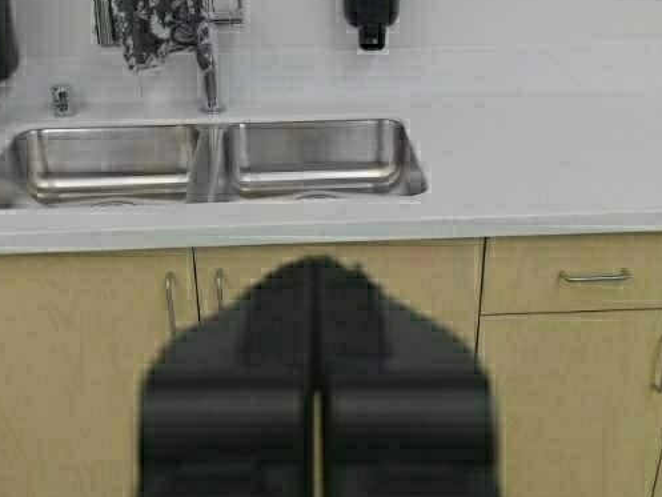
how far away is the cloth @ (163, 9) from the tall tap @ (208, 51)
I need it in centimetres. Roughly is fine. 11
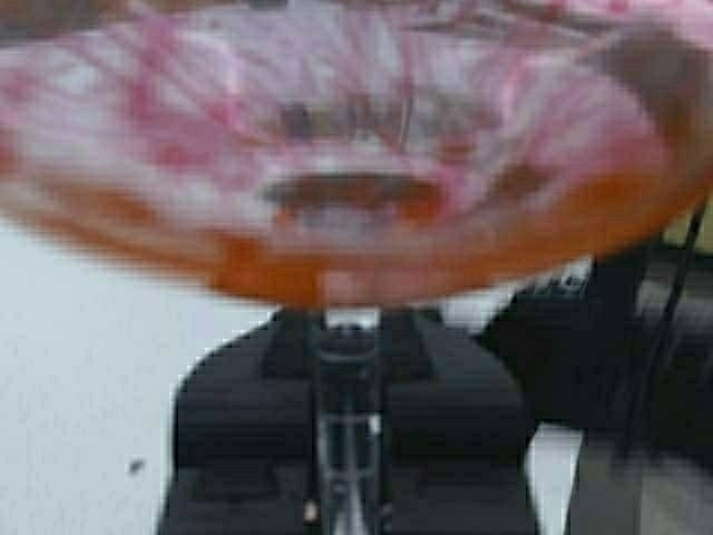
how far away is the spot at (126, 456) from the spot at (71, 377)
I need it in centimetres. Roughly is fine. 10
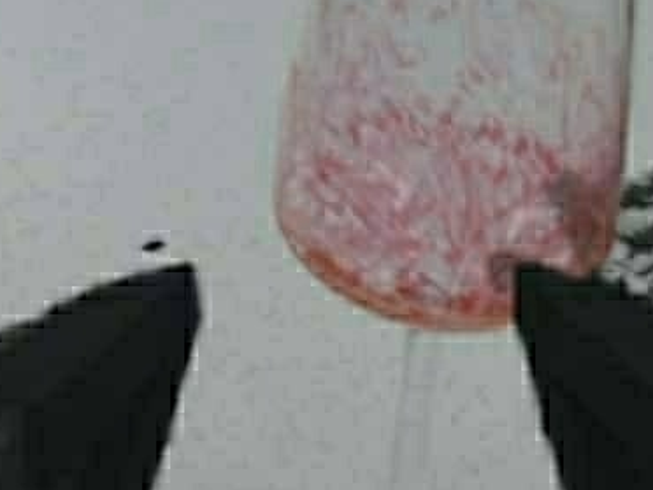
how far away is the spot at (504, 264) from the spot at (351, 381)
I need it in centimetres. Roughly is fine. 19
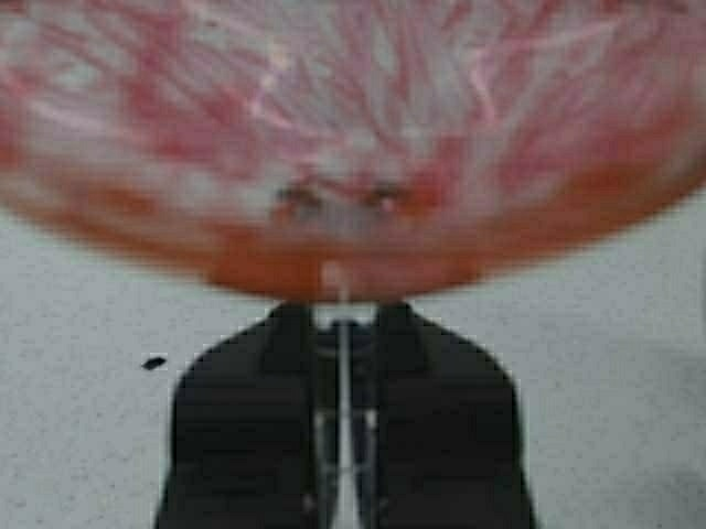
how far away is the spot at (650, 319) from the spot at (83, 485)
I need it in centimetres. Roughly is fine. 25
